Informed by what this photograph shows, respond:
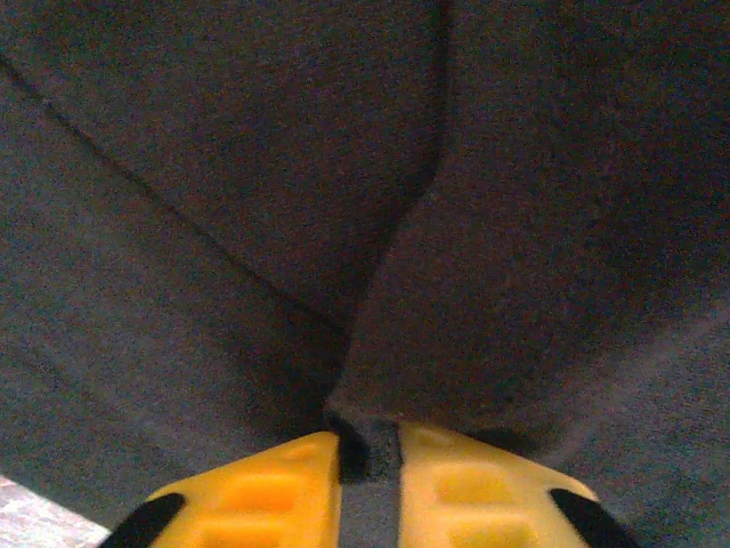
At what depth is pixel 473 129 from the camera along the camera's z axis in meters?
0.066

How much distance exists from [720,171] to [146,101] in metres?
0.086

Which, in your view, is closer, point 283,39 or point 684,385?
point 283,39

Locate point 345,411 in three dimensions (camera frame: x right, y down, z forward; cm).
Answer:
(-0.3, 2.7, 8.8)

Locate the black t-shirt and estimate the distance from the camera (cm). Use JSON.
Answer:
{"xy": [343, 171], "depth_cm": 7.1}

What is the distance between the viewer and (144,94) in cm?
6.9

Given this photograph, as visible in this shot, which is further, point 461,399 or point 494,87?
point 461,399

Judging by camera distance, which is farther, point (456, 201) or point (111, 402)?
point (111, 402)

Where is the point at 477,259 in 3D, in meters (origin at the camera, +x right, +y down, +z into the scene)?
(0.020, -0.003, 0.075)

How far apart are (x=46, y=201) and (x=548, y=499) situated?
0.305 ft

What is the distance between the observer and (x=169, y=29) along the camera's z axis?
6.4cm

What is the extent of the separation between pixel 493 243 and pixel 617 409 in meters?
0.044

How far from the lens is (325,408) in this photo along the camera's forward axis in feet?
0.298

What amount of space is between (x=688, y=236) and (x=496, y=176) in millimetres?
31

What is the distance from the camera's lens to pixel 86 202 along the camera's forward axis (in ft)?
0.254

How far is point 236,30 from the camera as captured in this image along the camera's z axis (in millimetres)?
63

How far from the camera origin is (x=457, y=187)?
0.231 feet

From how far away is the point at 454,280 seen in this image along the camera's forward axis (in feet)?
0.254
